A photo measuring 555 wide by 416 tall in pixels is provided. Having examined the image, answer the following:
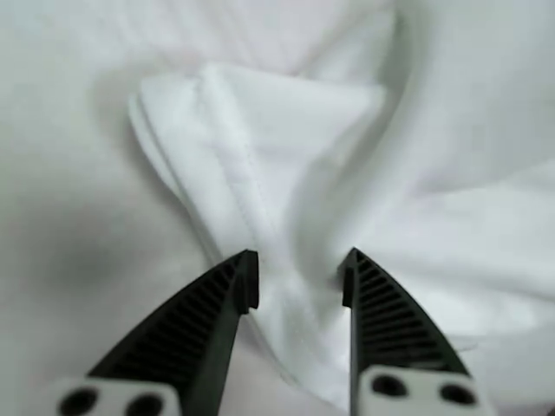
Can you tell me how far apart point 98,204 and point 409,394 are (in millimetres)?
102

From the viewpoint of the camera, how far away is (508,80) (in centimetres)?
12.8

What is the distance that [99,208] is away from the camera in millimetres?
126

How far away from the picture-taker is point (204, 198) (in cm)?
12.7

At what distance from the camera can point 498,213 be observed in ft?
0.476

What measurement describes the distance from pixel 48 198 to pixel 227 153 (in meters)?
0.057

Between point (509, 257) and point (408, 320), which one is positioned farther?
point (509, 257)

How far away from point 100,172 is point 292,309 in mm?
85

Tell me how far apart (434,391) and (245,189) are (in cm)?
7.9

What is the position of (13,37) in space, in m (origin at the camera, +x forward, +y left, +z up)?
(0.105, 0.068, 0.044)

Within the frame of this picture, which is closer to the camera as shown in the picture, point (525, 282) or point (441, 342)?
point (441, 342)

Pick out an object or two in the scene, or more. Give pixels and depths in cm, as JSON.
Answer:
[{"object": "white shirt", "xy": [261, 147], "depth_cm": 12.5}]

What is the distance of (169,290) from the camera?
144mm

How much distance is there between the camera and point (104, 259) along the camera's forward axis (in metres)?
0.132

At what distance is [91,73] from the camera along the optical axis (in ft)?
0.367

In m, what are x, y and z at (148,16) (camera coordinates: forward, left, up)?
(0.112, 0.034, 0.053)

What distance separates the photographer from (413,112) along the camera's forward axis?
119mm

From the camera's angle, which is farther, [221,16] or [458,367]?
[221,16]
